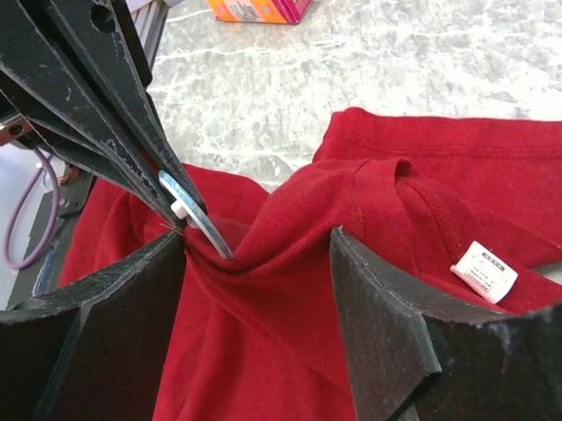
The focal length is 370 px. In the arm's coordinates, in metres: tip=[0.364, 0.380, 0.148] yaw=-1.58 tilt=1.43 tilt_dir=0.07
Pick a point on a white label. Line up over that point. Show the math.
White label: at (481, 269)
Going straight down, the gripper lands at: (256, 237)
Error right in the picture: about 0.077 m
Error up in the picture: about 0.001 m
Picture right, in the arm's axes = (cos(yaw), sin(yaw)) = (cos(-1.58), sin(-1.58)) = (-0.009, -1.000)
Picture up, in the arm's axes = (-sin(yaw), cos(yaw)) = (1.000, -0.009)
Move = error right * picture right + error up * picture up = 0.077 * (-0.009, -1.000) + 0.001 * (1.000, -0.009) = (0.000, -0.077) m
New position = tip + move = (0.364, 0.380) + (0.000, -0.077) = (0.364, 0.303) m
Length of the move = sqrt(0.000^2 + (-0.077)^2) = 0.077 m
Lined up before the move (within 0.02 m)? 0.077 >= 0.02, so no
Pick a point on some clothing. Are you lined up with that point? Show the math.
Clothing: at (419, 187)
Going straight down, the gripper lands at: (256, 237)
Error right in the picture: about 0.060 m
Error up in the picture: about 0.035 m
Picture right, in the arm's axes = (cos(yaw), sin(yaw)) = (cos(-1.58), sin(-1.58)) = (-0.009, -1.000)
Picture up, in the arm's axes = (-sin(yaw), cos(yaw)) = (1.000, -0.009)
Move = error right * picture right + error up * picture up = 0.060 * (-0.009, -1.000) + 0.035 * (1.000, -0.009) = (0.034, -0.060) m
New position = tip + move = (0.364, 0.380) + (0.034, -0.060) = (0.398, 0.320) m
Length of the move = sqrt(0.034^2 + (-0.060)^2) = 0.069 m
Lined up (within 0.02 m)? 0.069 >= 0.02, so no
